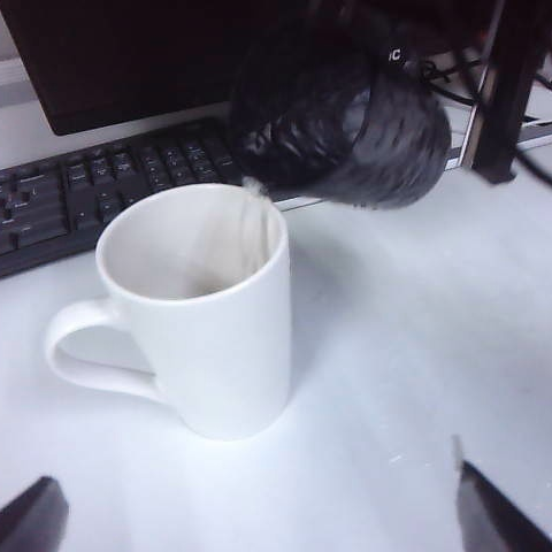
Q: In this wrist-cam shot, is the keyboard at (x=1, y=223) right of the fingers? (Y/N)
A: N
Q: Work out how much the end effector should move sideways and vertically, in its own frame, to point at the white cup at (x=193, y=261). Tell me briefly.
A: Go 5.3 cm to the left and 4.9 cm down.
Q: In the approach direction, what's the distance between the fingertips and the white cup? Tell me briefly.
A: 18.5 cm in the pointing direction.
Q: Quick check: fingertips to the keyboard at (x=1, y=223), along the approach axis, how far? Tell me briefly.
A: Roughly 31.2 cm ahead of the tips.
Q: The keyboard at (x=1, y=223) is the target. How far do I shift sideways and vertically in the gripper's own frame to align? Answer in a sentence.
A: Move the gripper 23.2 cm to the left and 8.2 cm down.
